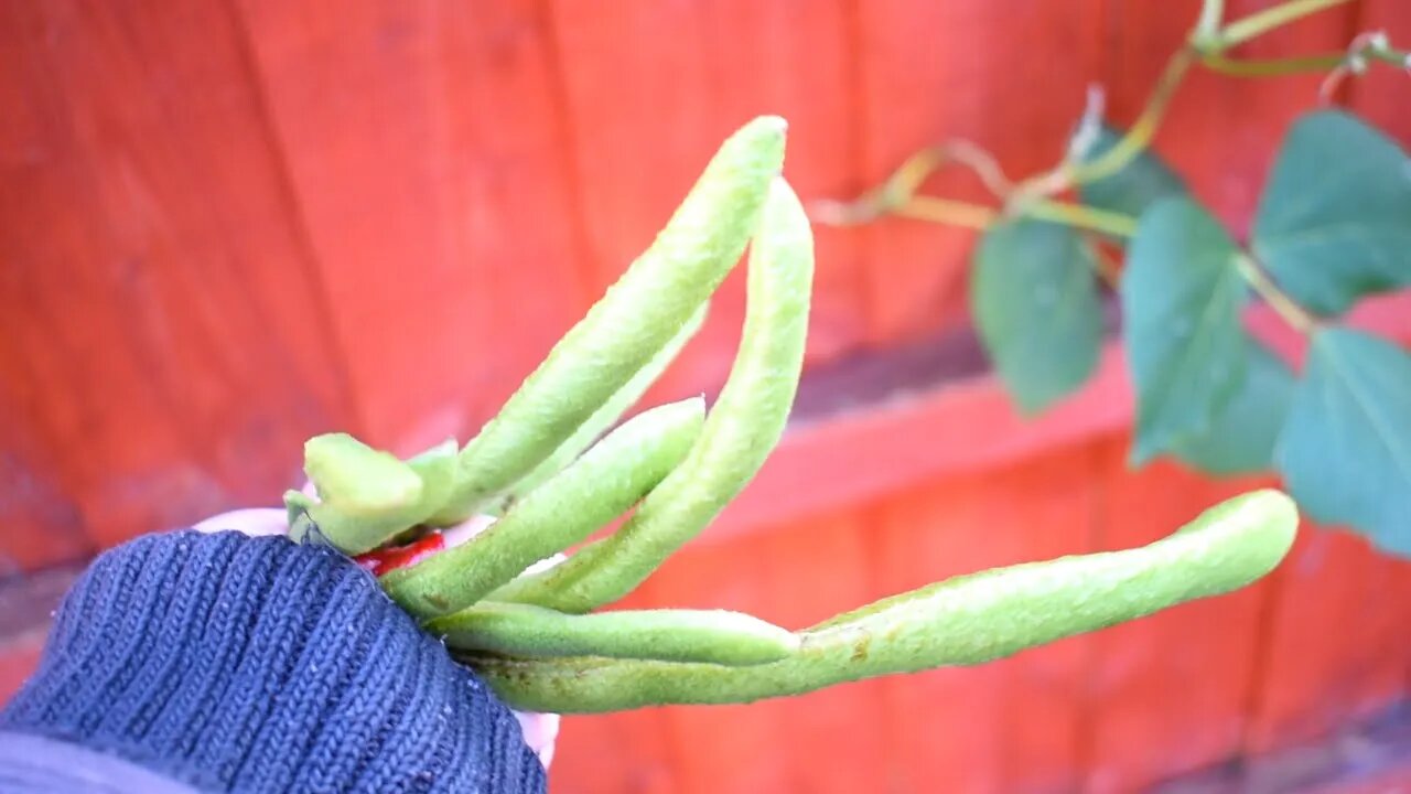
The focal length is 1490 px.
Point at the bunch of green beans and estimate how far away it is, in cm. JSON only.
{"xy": [688, 499], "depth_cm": 31.9}
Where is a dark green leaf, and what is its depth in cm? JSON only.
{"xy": [1180, 325], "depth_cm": 50.9}
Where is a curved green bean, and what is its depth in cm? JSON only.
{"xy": [940, 621], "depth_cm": 31.8}
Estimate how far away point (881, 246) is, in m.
0.628
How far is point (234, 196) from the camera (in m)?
0.528
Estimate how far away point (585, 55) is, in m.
0.536
